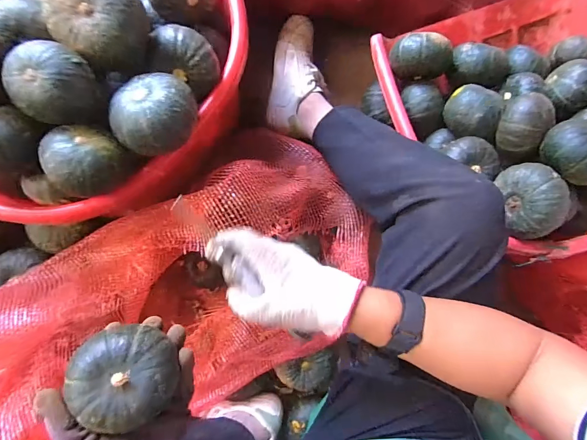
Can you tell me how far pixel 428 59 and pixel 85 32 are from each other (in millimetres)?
449

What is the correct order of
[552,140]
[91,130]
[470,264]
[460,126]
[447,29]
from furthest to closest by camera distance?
1. [447,29]
2. [460,126]
3. [552,140]
4. [91,130]
5. [470,264]

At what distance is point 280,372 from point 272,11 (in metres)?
0.621

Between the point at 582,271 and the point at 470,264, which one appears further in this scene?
the point at 582,271

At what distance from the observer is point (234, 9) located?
1.612 ft

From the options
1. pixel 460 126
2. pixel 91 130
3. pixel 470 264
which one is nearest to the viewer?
pixel 470 264

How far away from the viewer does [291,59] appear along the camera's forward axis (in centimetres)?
63.3

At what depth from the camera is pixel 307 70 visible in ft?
2.055

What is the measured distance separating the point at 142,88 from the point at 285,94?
28.8 centimetres

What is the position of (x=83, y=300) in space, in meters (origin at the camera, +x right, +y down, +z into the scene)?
(-0.293, 0.116, 0.508)

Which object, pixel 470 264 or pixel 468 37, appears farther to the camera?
pixel 468 37

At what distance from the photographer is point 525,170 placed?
445mm

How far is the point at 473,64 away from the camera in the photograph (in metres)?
0.547

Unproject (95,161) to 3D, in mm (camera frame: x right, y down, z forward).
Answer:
(-212, -61, 395)

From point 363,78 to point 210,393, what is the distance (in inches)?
24.84

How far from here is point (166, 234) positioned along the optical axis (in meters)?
0.549

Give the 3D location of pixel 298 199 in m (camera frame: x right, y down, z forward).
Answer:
(0.010, -0.029, 0.518)

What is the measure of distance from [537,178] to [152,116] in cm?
47.5

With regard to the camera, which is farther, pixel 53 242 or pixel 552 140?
pixel 53 242

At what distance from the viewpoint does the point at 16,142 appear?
39.3 centimetres

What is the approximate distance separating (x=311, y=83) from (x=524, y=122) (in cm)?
34.6

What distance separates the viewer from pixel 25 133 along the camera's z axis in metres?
0.397

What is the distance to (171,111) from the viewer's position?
0.399m
